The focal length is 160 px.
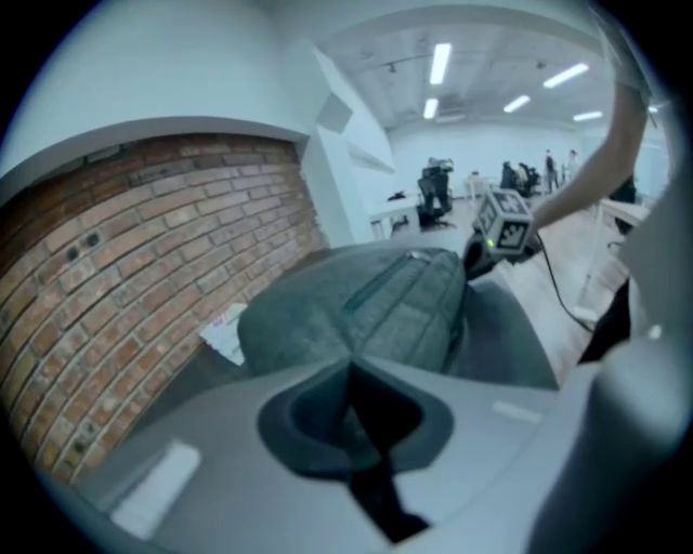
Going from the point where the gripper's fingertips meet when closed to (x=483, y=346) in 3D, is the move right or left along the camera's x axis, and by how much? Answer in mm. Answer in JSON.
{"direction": "right", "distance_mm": 200}

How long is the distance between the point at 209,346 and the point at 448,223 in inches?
129.76

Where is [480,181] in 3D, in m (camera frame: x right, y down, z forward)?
(3.661, -2.684, 3.361)

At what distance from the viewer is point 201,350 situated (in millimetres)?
377

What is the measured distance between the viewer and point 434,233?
2.061ft

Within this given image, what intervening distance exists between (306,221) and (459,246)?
796mm

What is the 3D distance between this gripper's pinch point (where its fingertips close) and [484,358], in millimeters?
213

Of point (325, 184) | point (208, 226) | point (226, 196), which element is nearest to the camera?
point (208, 226)

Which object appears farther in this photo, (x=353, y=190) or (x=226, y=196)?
(x=353, y=190)

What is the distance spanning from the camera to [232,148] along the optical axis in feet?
1.600

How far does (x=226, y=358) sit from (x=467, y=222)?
362.9 cm

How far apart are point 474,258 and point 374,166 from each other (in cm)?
302.5

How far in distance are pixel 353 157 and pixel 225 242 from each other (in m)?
1.880

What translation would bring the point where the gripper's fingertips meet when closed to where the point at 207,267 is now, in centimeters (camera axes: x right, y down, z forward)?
(-47.1, -8.8, 33.2)

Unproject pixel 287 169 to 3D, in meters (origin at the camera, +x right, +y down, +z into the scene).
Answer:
(-0.337, -0.614, 0.787)

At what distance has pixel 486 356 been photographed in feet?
0.597

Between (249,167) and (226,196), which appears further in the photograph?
(249,167)

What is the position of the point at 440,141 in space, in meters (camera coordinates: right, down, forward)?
(2.560, -3.799, 3.349)

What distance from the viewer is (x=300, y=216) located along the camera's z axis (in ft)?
2.882

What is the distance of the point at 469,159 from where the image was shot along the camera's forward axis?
3283 millimetres

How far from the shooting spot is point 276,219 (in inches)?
28.51

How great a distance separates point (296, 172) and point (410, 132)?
487.9 cm

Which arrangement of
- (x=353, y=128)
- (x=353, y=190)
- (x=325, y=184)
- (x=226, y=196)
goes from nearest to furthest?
1. (x=226, y=196)
2. (x=325, y=184)
3. (x=353, y=190)
4. (x=353, y=128)

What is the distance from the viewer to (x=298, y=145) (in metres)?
0.813

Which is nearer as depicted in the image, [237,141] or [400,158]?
[237,141]

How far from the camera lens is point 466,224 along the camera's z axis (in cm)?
249.6

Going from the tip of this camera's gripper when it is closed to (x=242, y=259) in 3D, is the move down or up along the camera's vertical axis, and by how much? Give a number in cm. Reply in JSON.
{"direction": "up", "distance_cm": 12.7}
